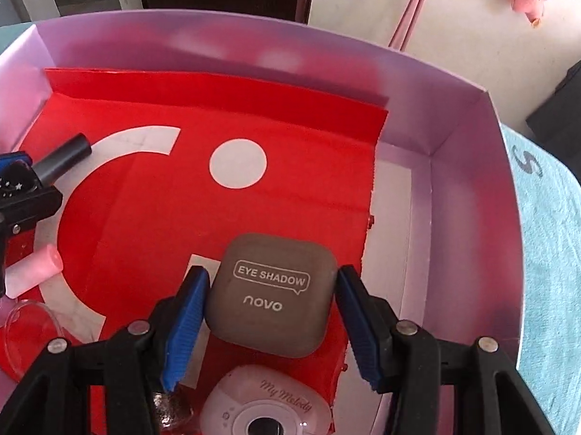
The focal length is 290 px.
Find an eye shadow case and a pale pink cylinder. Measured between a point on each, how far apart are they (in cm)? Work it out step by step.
Eye shadow case: pixel (273, 299), depth: about 10.5 cm
Pale pink cylinder: pixel (32, 272), depth: about 11.4 cm
Difference across the image: about 12.8 cm
Depth difference = 11.4 - 10.5 = 0.9 cm
Straight-line distance = sqrt(difference across the image^2 + depth difference^2) = sqrt(12.8^2 + 0.9^2) = 12.8 cm
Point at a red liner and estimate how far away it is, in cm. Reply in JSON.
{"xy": [294, 134], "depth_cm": 16.8}
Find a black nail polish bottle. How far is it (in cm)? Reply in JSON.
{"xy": [46, 168], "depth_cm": 13.5}
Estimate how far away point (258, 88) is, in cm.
15.7
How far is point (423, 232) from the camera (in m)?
0.152
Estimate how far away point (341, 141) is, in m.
0.166
